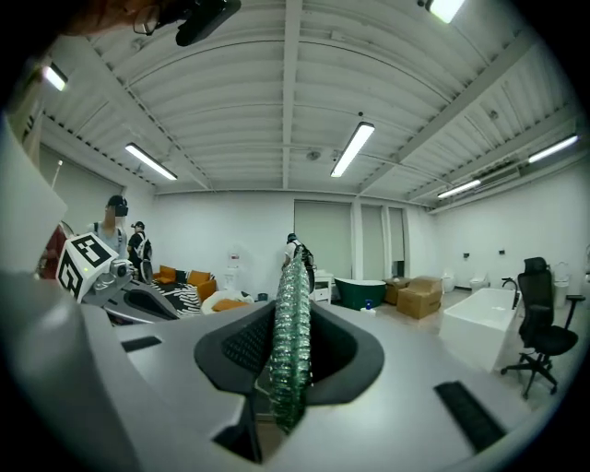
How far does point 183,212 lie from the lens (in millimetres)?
3027

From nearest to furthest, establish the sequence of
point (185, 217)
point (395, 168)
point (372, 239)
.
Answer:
point (395, 168), point (185, 217), point (372, 239)

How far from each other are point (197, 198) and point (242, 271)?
2.233 metres

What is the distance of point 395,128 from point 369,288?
2851 millimetres

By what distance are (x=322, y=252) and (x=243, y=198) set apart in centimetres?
234.4

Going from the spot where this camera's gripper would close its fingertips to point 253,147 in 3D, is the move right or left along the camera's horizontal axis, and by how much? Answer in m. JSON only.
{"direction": "left", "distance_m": 0.665}

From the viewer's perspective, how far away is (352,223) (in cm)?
350.2

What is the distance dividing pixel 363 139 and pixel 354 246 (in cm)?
254.8

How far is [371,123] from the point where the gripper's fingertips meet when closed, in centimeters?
186.9

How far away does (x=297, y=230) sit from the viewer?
339.2cm

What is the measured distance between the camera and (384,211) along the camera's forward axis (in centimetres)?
358.5

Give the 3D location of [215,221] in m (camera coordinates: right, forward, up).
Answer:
(-1.955, 3.086, 0.286)

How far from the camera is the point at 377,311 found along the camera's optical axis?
95.06 inches

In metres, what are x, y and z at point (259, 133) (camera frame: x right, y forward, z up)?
(-0.521, 1.704, 1.440)

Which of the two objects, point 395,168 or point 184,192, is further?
point 184,192

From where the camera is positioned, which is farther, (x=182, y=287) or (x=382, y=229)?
(x=382, y=229)

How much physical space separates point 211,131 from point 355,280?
3.988m

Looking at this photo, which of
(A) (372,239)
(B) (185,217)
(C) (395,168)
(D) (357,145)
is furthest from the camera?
(A) (372,239)

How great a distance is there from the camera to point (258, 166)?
255.7 cm

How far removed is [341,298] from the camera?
2.828 m

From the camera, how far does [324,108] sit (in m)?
1.300

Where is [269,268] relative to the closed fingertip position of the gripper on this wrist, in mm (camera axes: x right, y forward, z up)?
(-585, 2943, -744)

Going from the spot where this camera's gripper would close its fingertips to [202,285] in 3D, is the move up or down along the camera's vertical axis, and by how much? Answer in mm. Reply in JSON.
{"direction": "down", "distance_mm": 990}

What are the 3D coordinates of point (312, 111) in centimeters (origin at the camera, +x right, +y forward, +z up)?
(20.8, 135.4, 148.7)

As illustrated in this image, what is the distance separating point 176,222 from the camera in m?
2.964

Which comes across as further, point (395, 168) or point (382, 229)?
point (382, 229)

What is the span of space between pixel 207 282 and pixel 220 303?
2.592ft
